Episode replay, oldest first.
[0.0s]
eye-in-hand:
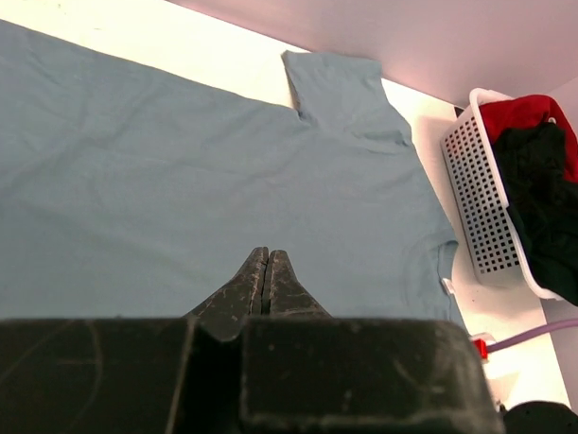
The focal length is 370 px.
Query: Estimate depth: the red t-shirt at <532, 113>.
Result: Approximately 0.628 m
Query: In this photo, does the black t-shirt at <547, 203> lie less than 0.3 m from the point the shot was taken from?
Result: No
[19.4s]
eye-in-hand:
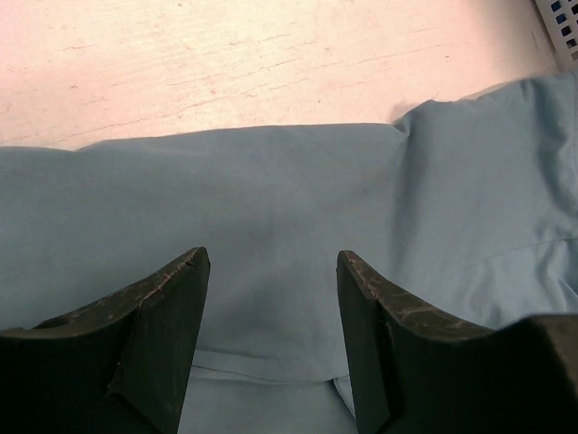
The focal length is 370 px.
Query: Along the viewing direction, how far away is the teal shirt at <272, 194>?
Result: Approximately 0.219 m
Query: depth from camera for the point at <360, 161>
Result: Approximately 0.241 m
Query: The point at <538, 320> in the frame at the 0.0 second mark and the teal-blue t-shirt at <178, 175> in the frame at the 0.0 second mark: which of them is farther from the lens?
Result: The point at <538, 320> in the frame at the 0.0 second mark
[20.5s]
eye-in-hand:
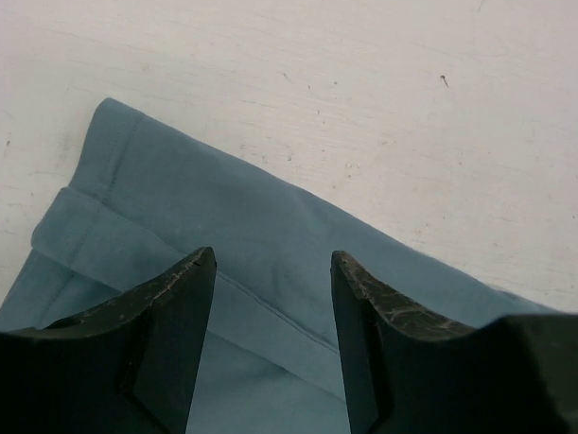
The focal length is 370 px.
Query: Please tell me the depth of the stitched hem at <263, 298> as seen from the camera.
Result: Approximately 0.233 m
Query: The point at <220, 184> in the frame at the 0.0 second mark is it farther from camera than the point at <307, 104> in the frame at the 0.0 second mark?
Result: No
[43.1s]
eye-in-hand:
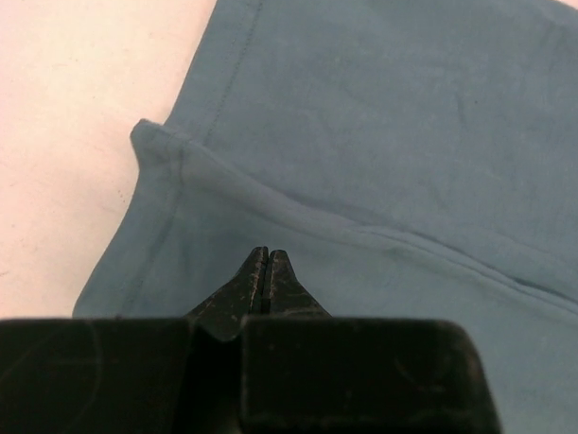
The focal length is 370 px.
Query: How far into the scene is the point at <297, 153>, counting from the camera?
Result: Approximately 0.190 m
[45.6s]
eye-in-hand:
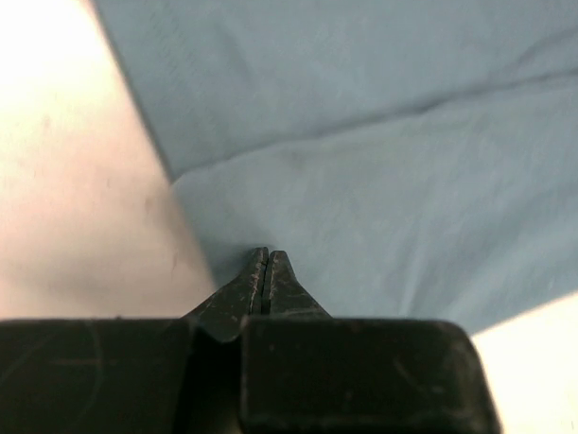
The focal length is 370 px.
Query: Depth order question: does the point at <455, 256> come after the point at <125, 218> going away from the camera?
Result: Yes
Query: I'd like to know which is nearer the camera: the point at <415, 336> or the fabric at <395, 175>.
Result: The point at <415, 336>
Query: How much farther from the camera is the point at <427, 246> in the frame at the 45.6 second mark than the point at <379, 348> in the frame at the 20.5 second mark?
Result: 0.098 m
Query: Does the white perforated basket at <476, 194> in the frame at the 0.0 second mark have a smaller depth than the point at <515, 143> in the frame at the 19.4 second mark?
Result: No
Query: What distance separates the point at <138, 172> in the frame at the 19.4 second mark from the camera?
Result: Approximately 0.197 m
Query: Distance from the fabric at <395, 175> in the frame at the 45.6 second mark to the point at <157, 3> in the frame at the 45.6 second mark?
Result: Approximately 0.117 m
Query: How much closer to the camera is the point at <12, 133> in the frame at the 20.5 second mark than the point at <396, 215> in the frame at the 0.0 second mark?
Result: 0.358 m
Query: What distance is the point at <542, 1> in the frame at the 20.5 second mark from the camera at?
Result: Approximately 0.322 m
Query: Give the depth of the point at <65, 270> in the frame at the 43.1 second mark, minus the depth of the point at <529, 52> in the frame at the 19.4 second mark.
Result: -0.117 m
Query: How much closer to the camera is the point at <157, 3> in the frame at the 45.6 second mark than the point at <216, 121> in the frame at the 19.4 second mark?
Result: 0.078 m
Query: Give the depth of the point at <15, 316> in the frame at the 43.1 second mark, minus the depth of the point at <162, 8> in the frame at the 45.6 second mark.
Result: 0.049 m
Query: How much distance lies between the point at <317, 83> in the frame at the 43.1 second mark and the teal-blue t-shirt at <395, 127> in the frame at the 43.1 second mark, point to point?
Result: Approximately 0.047 m
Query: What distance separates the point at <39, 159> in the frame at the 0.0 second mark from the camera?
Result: Approximately 0.359 m
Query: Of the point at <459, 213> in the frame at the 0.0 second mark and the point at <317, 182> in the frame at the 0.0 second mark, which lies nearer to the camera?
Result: The point at <317, 182> in the frame at the 0.0 second mark
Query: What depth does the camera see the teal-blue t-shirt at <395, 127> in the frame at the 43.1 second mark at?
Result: Approximately 0.190 m
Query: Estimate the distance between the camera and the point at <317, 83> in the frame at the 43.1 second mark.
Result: Approximately 0.192 m
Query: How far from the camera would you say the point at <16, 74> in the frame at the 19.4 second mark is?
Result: Approximately 0.184 m
